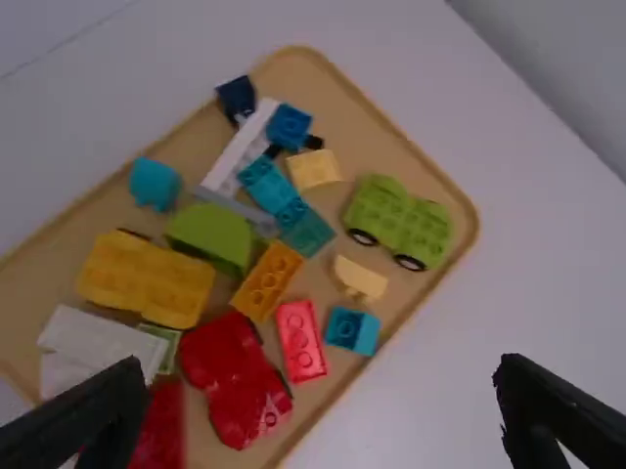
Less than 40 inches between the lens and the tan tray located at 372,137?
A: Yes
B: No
A
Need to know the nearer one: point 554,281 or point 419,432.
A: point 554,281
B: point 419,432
B
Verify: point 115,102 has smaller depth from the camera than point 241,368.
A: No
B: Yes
A
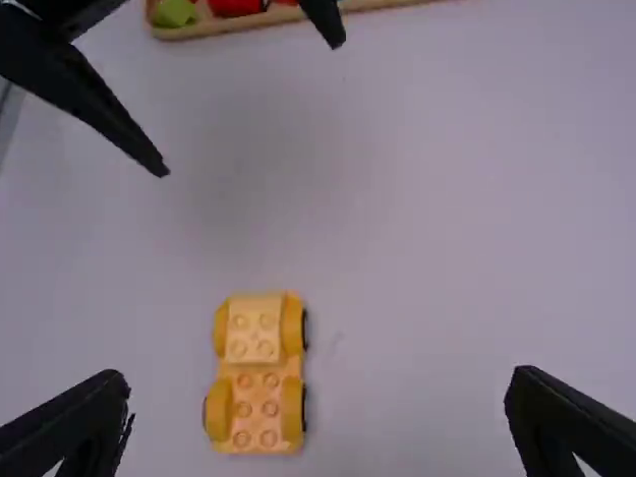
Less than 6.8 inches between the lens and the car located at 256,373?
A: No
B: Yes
A
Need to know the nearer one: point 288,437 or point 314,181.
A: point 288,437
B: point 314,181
A
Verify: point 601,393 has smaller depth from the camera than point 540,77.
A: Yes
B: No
A
